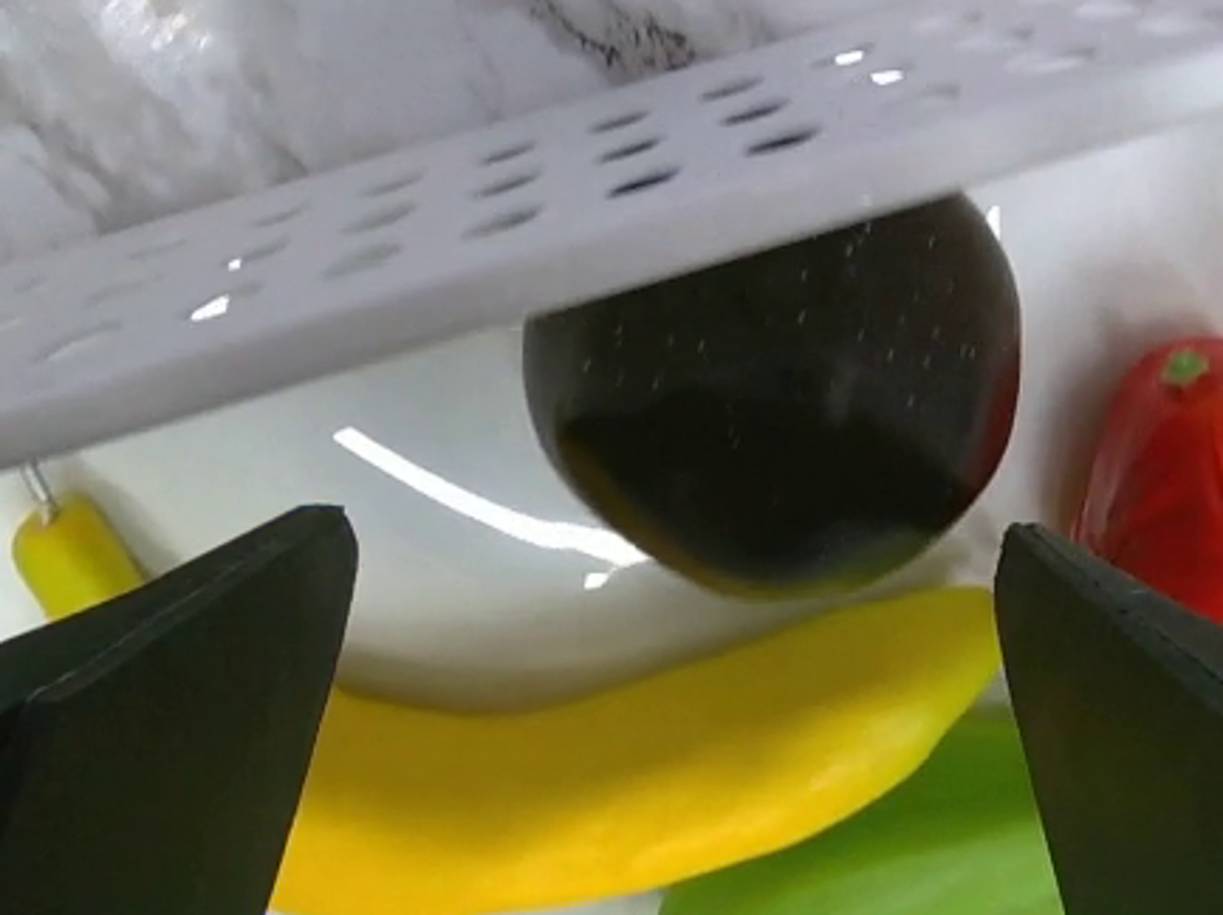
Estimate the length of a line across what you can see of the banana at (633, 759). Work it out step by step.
Actual span ≈ 3.5 cm
Edges: (621, 683), (655, 887)
Apparent span = √((655 - 621)² + (887 - 683)²) = 207 px
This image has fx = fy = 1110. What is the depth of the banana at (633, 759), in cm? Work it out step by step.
Distance = focal length · actual span / apparent span = 1110 · 3.5 / 207 = 18.8 cm
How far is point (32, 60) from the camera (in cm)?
14.8
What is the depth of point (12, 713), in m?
0.081
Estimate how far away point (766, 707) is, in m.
0.190
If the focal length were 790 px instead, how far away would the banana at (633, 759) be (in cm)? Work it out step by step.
Distance = focal length · actual span / apparent span = 790 · 3.5 / 207 = 13.4 cm
